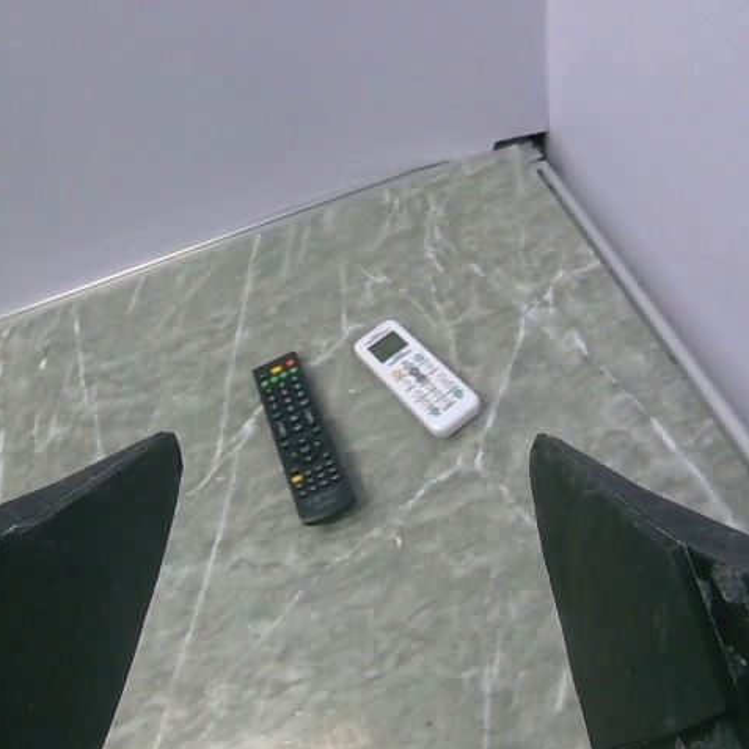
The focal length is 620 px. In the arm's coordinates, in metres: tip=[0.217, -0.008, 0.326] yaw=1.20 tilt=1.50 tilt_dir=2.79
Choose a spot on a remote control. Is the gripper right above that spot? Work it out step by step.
Remote control: at (435, 396)
Going straight down, the gripper lands at: (490, 679)
Gap right in the image ≈ -0.024 m
Gap up in the image ≈ 0.216 m
Image right, in the arm's axes = (cos(yaw), sin(yaw)) = (cos(1.20), sin(1.20)) = (0.362, 0.932)
Image up, in the arm's axes = (-sin(yaw), cos(yaw)) = (-0.932, 0.362)
Move = gap right × image right + gap up × image up = -0.024 × (0.362, 0.932) + 0.216 × (-0.932, 0.362) = (-0.210, 0.056) m
New position = tip + move = (0.217, -0.008) + (-0.210, 0.056) = (0.007, 0.048) m
Length of the move = √((-0.210)² + 0.056²) = 0.217 m
Lined up (within 0.02 m)? 0.217 ≥ 0.02, so no
